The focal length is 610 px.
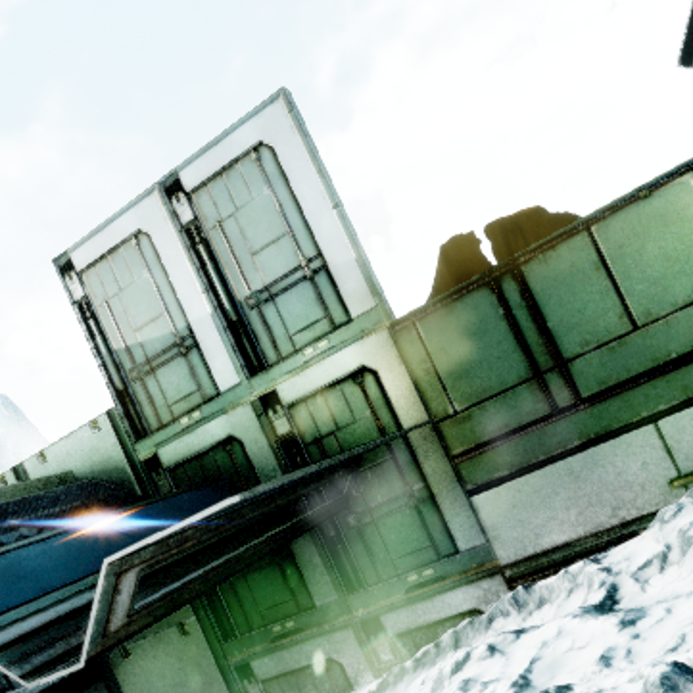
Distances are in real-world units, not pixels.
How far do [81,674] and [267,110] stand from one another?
7.01 metres

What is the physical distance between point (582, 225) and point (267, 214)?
3244 millimetres

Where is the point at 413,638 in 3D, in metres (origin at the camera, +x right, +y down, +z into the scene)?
(0.71, 3.08, 6.11)

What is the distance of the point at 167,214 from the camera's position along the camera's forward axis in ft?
23.9

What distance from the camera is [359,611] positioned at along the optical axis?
249 inches

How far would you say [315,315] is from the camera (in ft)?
21.6

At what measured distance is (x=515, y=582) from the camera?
552cm

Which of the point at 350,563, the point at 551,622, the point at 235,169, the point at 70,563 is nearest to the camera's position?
the point at 551,622

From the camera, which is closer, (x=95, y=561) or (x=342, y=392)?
(x=95, y=561)

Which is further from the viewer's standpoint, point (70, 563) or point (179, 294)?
point (179, 294)

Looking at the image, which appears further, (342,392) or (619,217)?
(342,392)

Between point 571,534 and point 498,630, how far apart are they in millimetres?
1095

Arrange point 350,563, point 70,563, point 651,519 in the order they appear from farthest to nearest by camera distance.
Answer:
1. point 350,563
2. point 651,519
3. point 70,563

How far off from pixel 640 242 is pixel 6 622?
17.9 ft

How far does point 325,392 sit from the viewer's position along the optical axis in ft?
21.4

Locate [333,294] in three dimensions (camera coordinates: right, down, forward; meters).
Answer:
(-0.11, -0.50, 6.50)

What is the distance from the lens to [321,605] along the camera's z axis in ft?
21.4

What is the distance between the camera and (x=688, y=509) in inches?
176

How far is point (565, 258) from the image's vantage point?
5386 millimetres

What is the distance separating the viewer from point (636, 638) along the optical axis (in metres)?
3.30

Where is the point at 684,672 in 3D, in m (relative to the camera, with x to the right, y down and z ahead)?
(1.51, 1.46, 2.48)

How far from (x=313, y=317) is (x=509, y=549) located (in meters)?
3.08

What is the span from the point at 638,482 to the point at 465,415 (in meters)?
1.65
